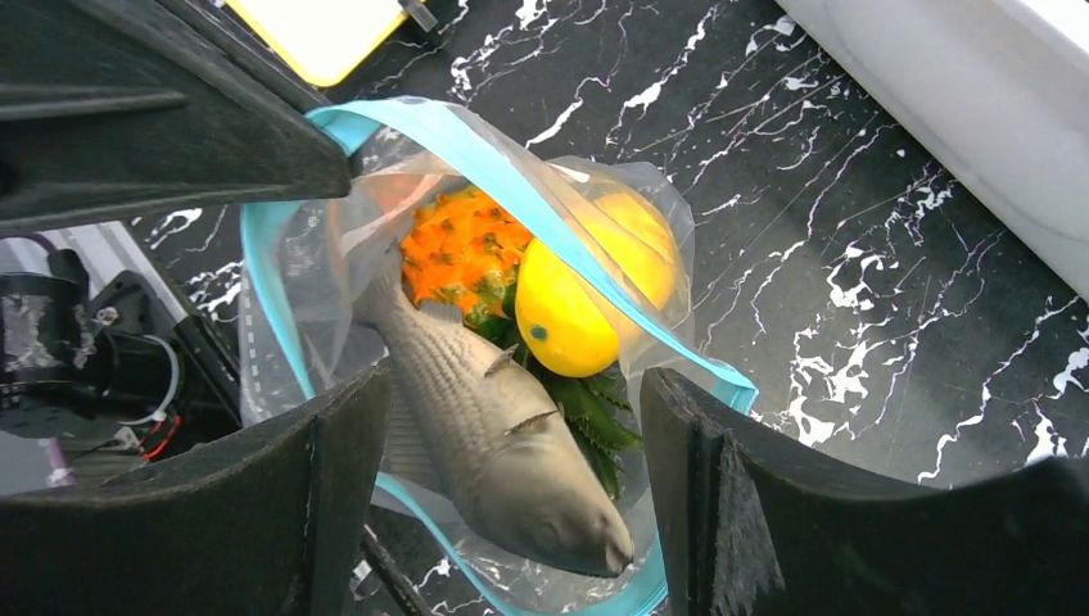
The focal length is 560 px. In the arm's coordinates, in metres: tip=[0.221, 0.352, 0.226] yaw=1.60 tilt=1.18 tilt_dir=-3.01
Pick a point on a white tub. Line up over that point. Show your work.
White tub: at (970, 64)
Where the gripper would land: (603, 435)
Gap right in the picture ≈ 0.193 m
Gap up in the picture ≈ 0.160 m
Picture right, in the arm's axes = (cos(yaw), sin(yaw)) = (cos(1.60), sin(1.60)) = (-0.029, 1.000)
Picture up, in the arm's axes = (-sin(yaw), cos(yaw)) = (-1.000, -0.029)
Move = gap right × picture right + gap up × picture up = 0.193 × (-0.029, 1.000) + 0.160 × (-1.000, -0.029) = (-0.166, 0.188) m
Target = tip + move = (0.221, 0.352) + (-0.166, 0.188) = (0.055, 0.540) m
Length of the move = √((-0.166)² + 0.188²) = 0.251 m
Lined up before moving (within 0.02 m)? 0.251 ≥ 0.02, so no
